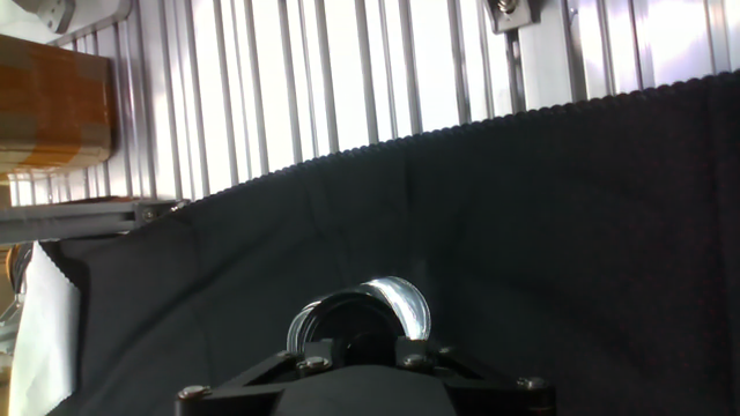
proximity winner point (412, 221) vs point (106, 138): Point (412, 221)
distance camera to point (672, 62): 12.6 inches
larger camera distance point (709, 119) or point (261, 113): Point (261, 113)
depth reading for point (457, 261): 15.4 inches
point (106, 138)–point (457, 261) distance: 16.8 inches
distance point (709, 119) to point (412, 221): 8.1 inches
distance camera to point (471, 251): 15.2 inches
